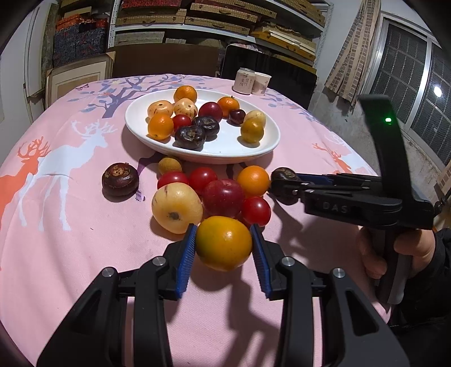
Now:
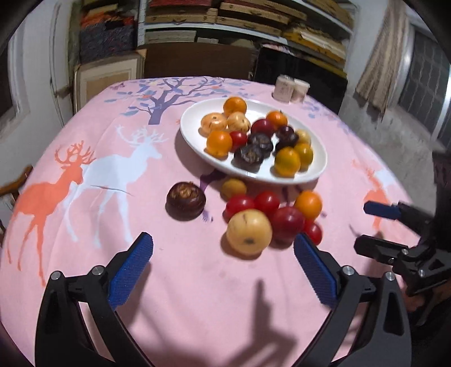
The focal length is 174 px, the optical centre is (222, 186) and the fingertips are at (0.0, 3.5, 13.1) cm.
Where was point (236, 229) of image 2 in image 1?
[157, 202]
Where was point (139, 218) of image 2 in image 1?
[76, 199]
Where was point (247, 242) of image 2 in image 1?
[172, 217]
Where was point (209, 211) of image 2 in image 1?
[143, 191]
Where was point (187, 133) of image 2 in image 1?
[130, 120]
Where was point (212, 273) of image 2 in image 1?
[139, 255]
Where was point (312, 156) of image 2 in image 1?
[262, 134]
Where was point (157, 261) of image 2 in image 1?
[86, 241]
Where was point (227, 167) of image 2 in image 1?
[166, 148]
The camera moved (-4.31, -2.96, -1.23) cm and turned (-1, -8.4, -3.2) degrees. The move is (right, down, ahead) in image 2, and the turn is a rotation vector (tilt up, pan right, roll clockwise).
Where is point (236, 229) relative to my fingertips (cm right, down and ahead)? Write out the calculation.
Match in image 1: (157, 202)
Lens distortion: small
Without the rotation = (157, 202) rotated by (1, 8.4, 3.2) degrees = (184, 196)
Shift in x = 184 - 236 = -52 px
Pixels from centre = 184 - 222 = -38 px
Depth = (focal length * move right - pixels from centre * move ahead) / shift = (174 * (-4.31) - (-38) * (-1.23)) / (-52) = (-749.94 - 46.74) / (-52) = -796.68 / (-52) = 15.3 cm
Right of the camera = (x - centre x) * depth / focal length = (236 - 222) * 15.3 / 174 = 1.2 cm
Down from the camera = (y - centre y) * depth / focal length = (229 - 186) * 15.3 / 174 = 3.8 cm
Offset = (right, down, depth) - fingertips = (1.2, 3.8, 15.3) - (0.0, 3.5, 13.1) = (1.2, 0.3, 2.2) cm
If I closed now, would that point be between the fingertips? no
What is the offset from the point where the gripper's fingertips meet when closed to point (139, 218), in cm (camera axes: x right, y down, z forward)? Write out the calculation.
Match in image 1: (76, 199)
Lens distortion: too large to triangulate
Depth ≈ 16.3 cm
Right of the camera ≈ -8.7 cm
Down from the camera ≈ 3.4 cm
Offset = (right, down, depth) - fingertips = (-8.7, 3.4, 16.3) - (0.0, 3.5, 13.1) = (-8.7, -0.1, 3.2) cm
If I closed now, would that point be between the fingertips? no
